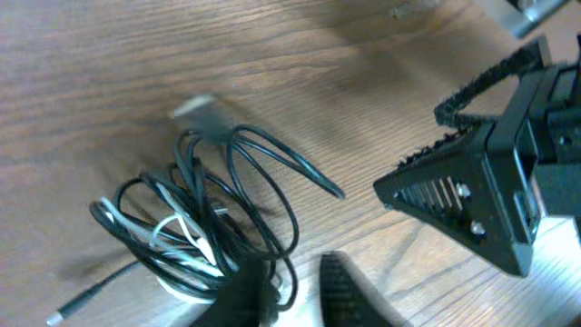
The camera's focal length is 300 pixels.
depth of point (x=261, y=250)
(in cm) No need to be exact. Number only.
26
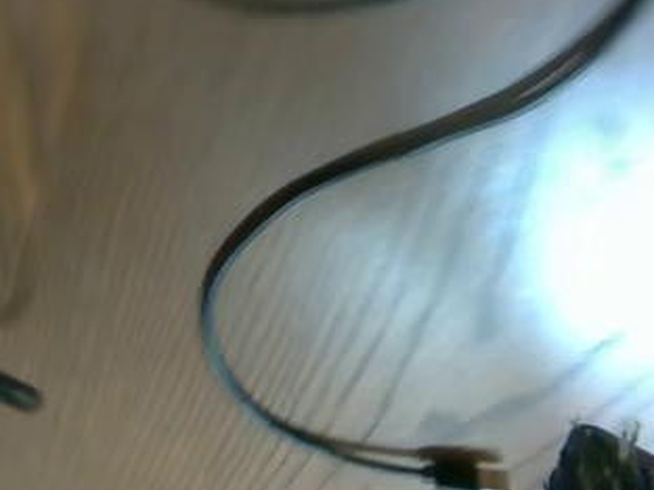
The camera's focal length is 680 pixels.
depth of point (x=30, y=145)
(in cm) No need to be exact. Number only.
23
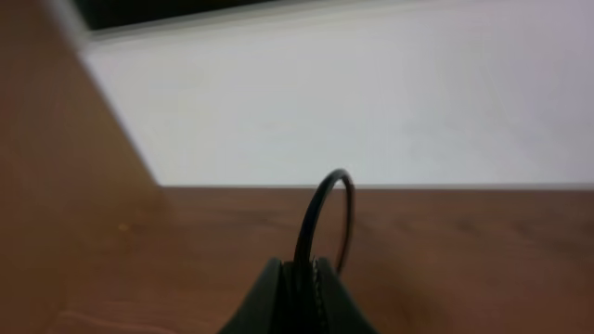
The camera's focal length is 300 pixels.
depth of point (x=405, y=180)
(in cm) No need to be exact. Number only.
64
